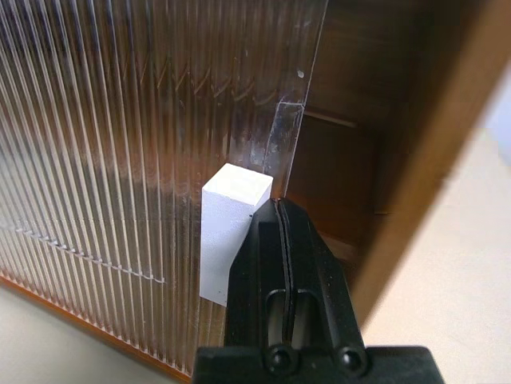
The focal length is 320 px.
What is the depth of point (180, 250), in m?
0.126
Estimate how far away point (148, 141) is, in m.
0.110
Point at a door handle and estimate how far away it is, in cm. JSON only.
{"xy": [233, 232], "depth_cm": 9.9}
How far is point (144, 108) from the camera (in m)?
0.108
